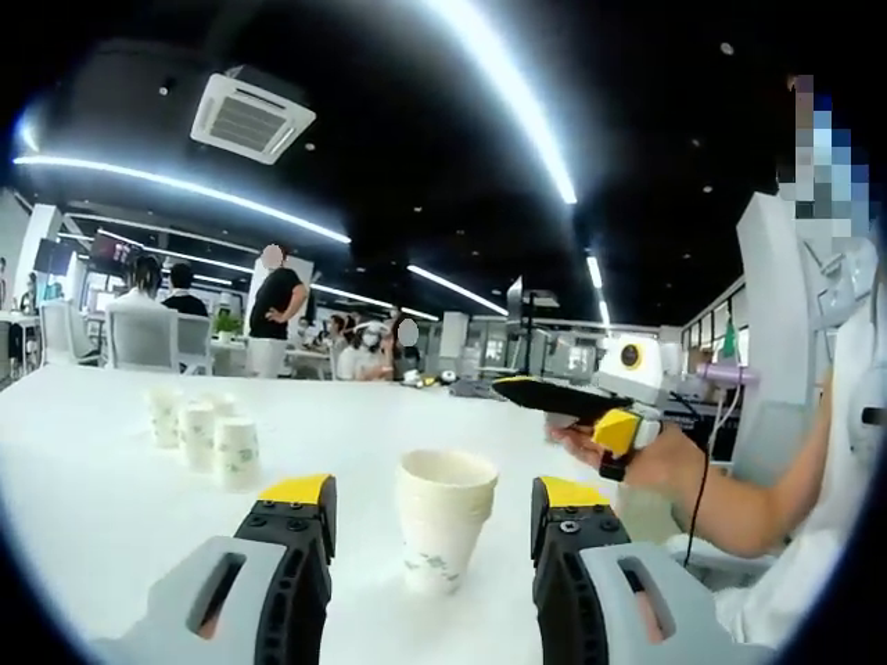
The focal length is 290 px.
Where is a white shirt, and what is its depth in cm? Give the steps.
Position in the image: (355, 360)
Opposite edges: (337, 363), (381, 363)
Size in the image = 381 - 337 = 44 px
Real size ≈ 29.8 cm
Depth = focal length × real size / size in the image = 290 × 29.8 / 44 = 196.4 cm
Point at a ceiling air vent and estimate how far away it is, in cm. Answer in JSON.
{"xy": [247, 135], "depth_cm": 151.0}
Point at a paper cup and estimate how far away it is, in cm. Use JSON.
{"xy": [236, 450], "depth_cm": 25.4}
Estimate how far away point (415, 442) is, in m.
0.60
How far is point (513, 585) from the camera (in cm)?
18.9
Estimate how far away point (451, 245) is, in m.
4.21
